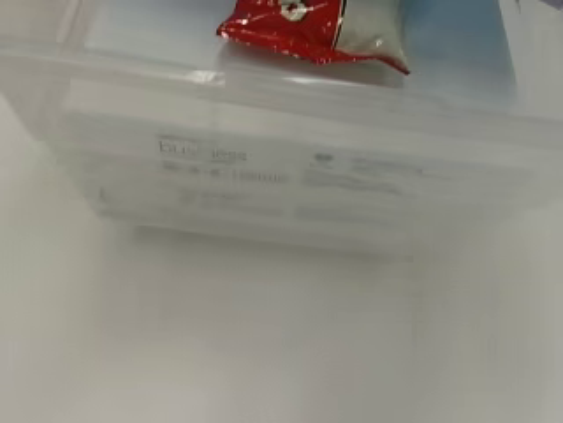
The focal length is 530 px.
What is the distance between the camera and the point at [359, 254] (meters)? Its depth is about 0.367 meters.
